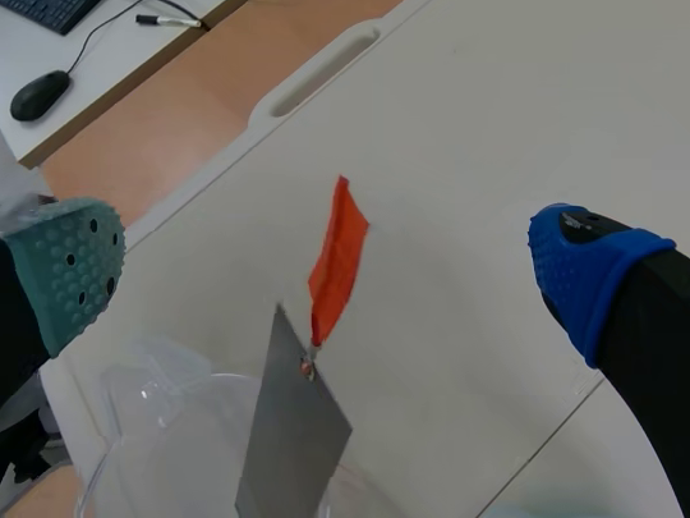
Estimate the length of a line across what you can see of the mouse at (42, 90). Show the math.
True size ≈ 10.5 cm
Edges: (15, 118), (63, 71)
Size in the image = √((63 − 15)² + (118 − 71)²) = 67 px
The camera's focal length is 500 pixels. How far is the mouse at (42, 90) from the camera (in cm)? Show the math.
Distance = focal length × true size / size in the image = 500 × 10.5 / 67 = 78.4 cm
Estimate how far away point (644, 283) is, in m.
0.08
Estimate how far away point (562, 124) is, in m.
0.30
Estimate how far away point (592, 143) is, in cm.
29.1
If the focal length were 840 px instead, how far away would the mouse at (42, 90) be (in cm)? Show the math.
Distance = focal length × true size / size in the image = 840 × 10.5 / 67 = 131.6 cm
